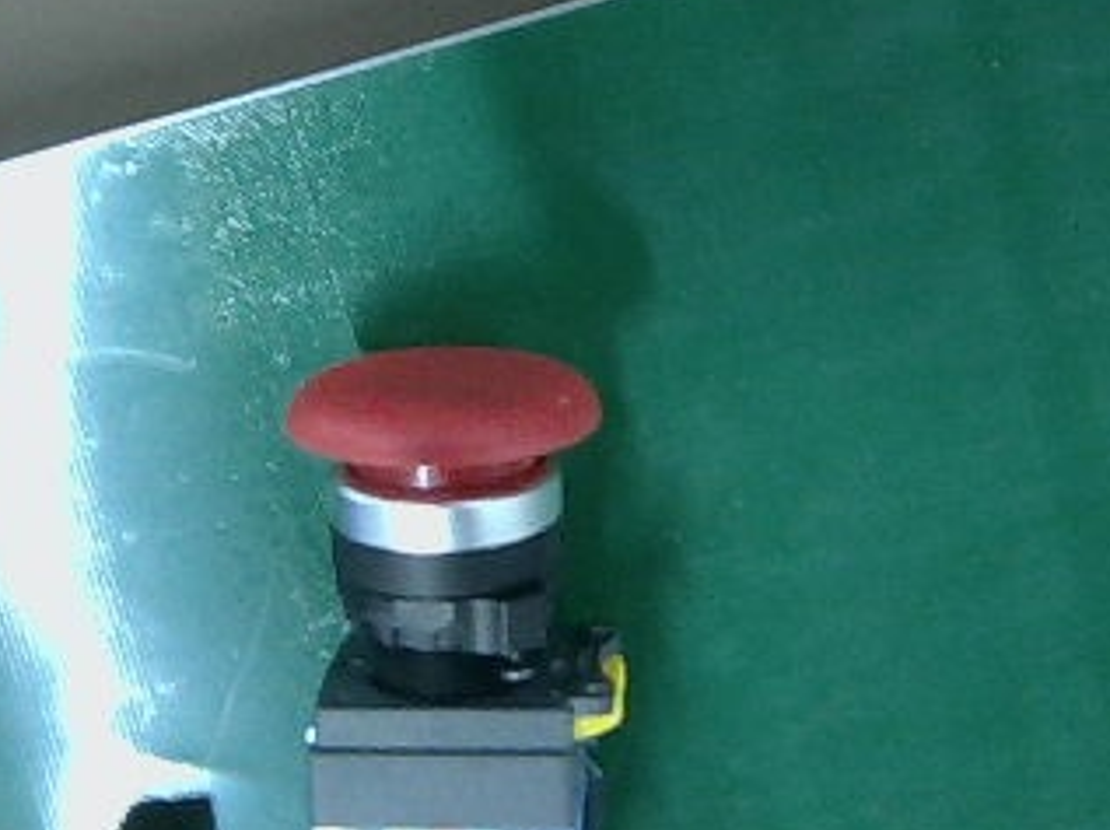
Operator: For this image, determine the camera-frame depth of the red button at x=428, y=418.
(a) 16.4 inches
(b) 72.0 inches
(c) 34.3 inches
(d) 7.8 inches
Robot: d
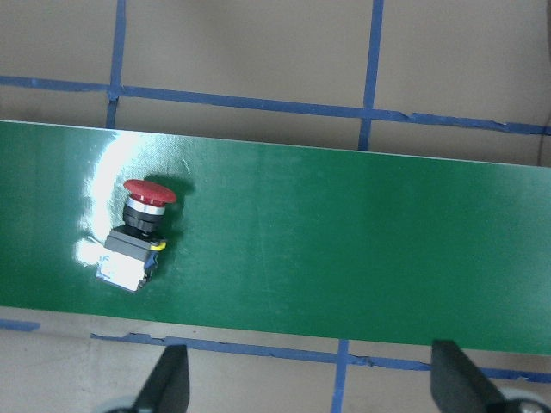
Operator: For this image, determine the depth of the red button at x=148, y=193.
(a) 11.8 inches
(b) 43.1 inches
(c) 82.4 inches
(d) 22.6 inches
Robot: a
